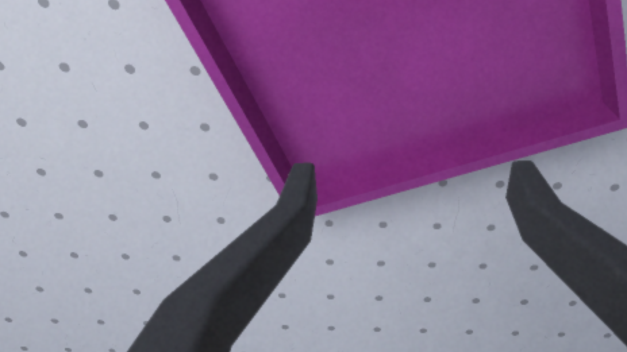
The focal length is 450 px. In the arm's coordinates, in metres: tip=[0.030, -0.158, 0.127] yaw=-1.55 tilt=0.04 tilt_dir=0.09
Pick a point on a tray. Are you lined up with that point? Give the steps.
Tray: at (397, 18)
Where the gripper would land: (395, 51)
Error right in the picture ≈ 0.000 m
Error up in the picture ≈ 0.016 m
Picture right, in the arm's axes = (cos(yaw), sin(yaw)) = (cos(-1.55), sin(-1.55)) = (0.021, -1.000)
Picture up, in the arm's axes = (-sin(yaw), cos(yaw)) = (1.000, 0.021)
Move = error right × picture right + error up × picture up = 0.000 × (0.021, -1.000) + 0.016 × (1.000, 0.021) = (0.016, 0.000) m
New position = tip + move = (0.030, -0.158) + (0.016, 0.000) = (0.046, -0.158) m
Length of the move = √(0.016² + 0.000²) = 0.016 m
Lined up (within 0.02 m)? 0.016 < 0.02, so yes
